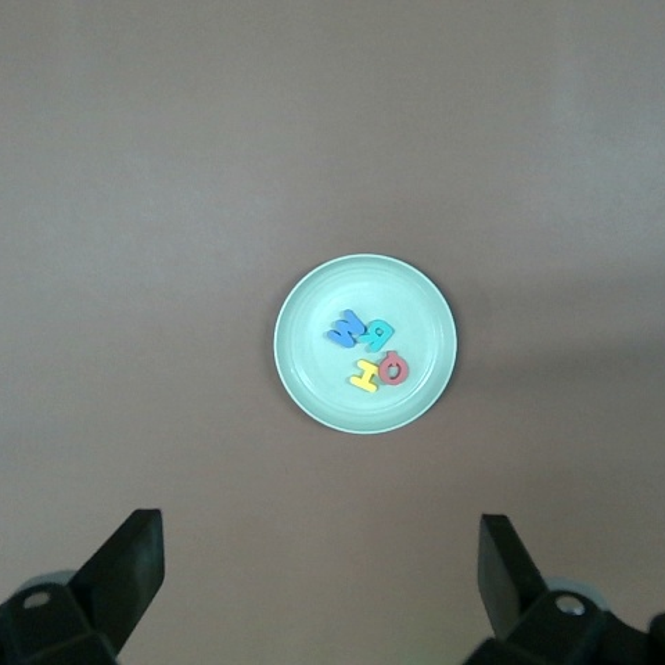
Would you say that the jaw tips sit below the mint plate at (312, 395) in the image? yes
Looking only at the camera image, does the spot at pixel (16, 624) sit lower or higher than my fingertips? lower
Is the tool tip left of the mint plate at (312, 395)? no
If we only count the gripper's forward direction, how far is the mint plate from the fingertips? 0.444 meters
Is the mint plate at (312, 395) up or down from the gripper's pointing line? down
